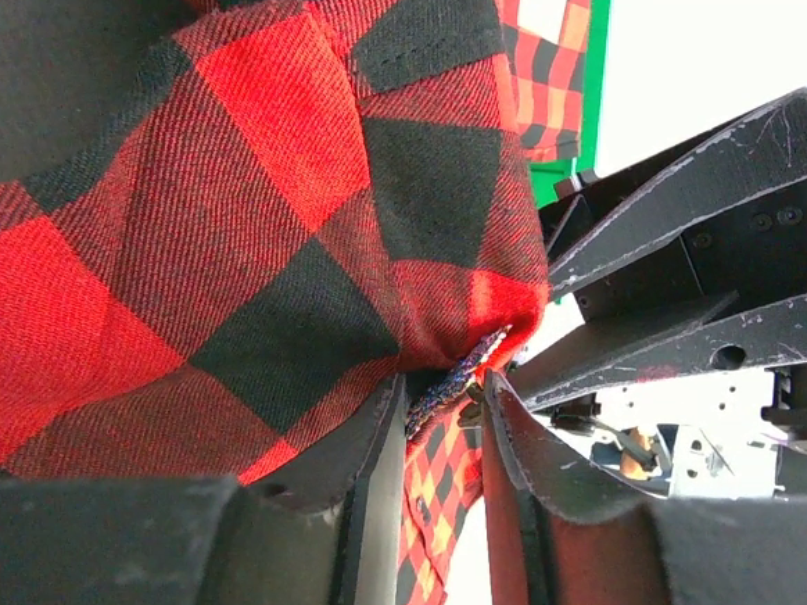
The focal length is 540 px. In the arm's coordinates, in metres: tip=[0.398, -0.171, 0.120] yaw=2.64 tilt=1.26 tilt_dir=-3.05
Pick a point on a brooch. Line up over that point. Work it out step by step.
Brooch: pixel (454, 382)
Spot straight below the gripper: (441, 385)
Offset right in the image ≈ 0.004 m
Offset up in the image ≈ 0.000 m
Image right, in the arm's axes = (cos(yaw), sin(yaw)) = (cos(2.64), sin(2.64)) = (-0.877, 0.481)
Image up, in the arm's axes = (-sin(yaw), cos(yaw)) = (-0.481, -0.877)
Move = offset right · image right + offset up · image up = 0.004 · (-0.877, 0.481) + 0.000 · (-0.481, -0.877) = (-0.004, 0.002) m
Target = tip + move = (0.398, -0.171) + (-0.004, 0.002) = (0.394, -0.169) m
Length of the move = √((-0.004)² + 0.002²) = 0.004 m
Lined up to begin with (within 0.02 m)? 0.004 < 0.02, so yes
